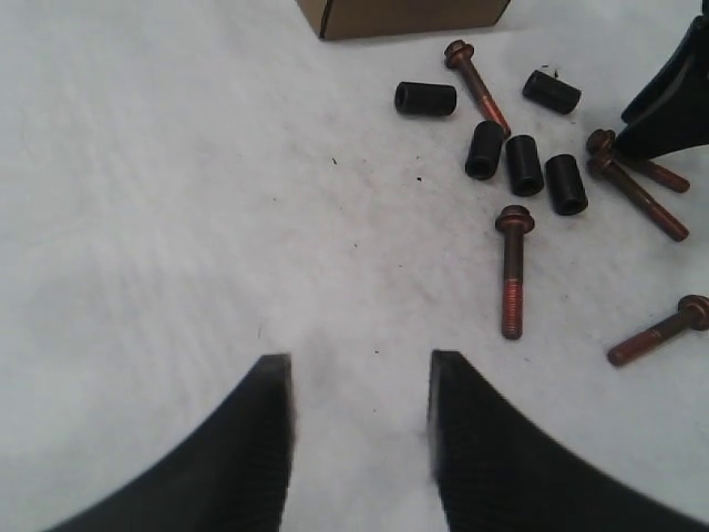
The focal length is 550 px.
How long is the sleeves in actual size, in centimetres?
3.7 cm
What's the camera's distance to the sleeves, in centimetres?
31.5 cm
